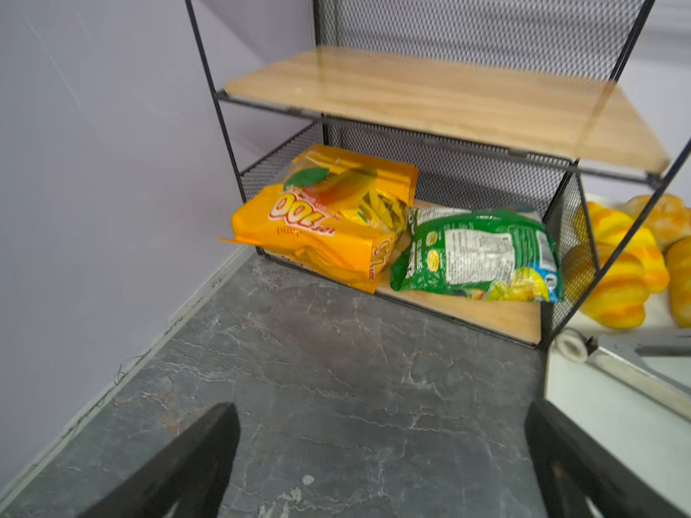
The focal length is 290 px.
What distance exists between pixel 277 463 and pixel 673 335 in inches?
13.02

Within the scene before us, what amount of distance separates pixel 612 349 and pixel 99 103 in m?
0.404

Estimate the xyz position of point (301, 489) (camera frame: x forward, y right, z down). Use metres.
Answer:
(0.194, -0.027, 0.139)

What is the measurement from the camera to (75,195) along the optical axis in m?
0.227

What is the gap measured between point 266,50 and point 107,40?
0.541 ft

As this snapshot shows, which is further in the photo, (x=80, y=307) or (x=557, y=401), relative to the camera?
(x=80, y=307)

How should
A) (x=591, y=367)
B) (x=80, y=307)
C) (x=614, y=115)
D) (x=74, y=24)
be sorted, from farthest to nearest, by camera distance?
(x=80, y=307)
(x=591, y=367)
(x=74, y=24)
(x=614, y=115)

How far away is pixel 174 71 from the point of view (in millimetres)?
258

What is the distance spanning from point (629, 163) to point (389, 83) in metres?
0.165

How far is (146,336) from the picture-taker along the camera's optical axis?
291mm

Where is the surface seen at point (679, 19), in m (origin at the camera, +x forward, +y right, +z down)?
(0.268, 0.355, -0.239)

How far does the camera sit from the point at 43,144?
20.5 cm

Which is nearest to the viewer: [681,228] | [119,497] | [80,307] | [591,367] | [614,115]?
[119,497]

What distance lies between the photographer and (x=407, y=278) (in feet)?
0.823

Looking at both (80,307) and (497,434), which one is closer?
(497,434)

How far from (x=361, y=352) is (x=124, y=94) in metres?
0.263

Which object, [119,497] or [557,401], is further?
[557,401]

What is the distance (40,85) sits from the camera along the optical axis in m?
0.197

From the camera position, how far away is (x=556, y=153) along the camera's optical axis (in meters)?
0.152

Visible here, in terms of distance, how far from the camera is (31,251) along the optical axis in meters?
0.215

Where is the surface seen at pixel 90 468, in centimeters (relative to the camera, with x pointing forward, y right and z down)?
(21.5, -16.8, 13.0)

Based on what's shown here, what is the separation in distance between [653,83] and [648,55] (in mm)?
32

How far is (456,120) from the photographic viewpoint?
0.560 ft
